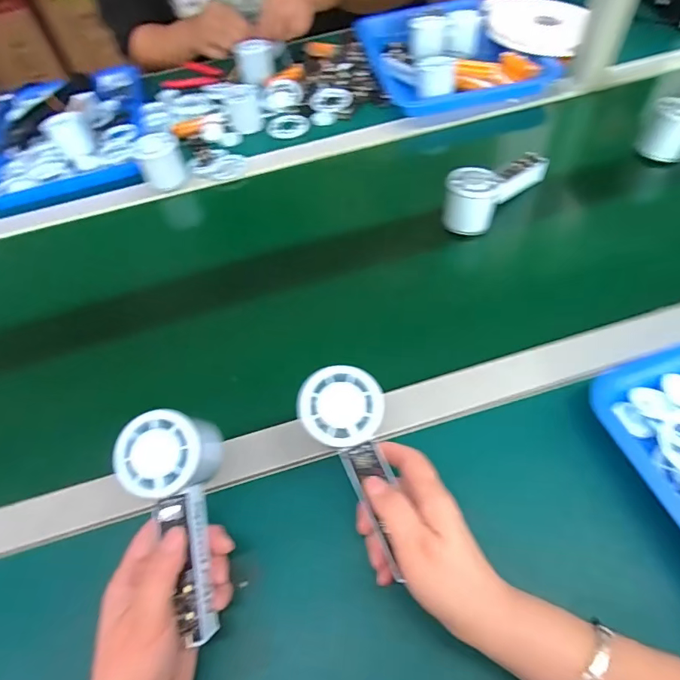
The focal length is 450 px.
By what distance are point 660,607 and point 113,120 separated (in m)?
0.936

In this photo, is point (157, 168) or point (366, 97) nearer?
point (157, 168)

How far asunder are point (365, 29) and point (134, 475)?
867 mm

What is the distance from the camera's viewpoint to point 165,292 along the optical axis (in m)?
0.622

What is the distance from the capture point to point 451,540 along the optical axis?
0.917ft

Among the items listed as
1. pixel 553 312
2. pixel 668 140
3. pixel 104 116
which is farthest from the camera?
pixel 553 312

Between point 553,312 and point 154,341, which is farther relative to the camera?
point 553,312

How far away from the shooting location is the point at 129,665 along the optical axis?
26.7 centimetres

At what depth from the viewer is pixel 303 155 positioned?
0.678m

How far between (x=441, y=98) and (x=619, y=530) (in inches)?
24.37

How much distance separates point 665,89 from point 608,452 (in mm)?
810

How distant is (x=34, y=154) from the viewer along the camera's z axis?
713 mm

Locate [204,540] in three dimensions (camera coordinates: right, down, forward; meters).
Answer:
(-0.096, 0.143, 0.319)

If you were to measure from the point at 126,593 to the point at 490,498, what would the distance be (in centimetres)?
28.1

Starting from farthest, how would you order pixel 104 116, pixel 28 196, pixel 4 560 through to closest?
pixel 104 116 → pixel 28 196 → pixel 4 560

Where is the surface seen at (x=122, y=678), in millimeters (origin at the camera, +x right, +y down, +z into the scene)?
(-129, 201, 266)

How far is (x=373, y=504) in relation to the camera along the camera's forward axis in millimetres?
301

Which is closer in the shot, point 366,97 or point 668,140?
point 668,140

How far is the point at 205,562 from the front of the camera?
1.029 ft

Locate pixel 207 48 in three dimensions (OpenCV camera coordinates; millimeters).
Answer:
(-238, -523, 804)

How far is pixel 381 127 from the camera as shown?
26.89 inches

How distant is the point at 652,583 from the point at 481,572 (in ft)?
0.452

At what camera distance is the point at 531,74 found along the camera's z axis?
66.3 centimetres
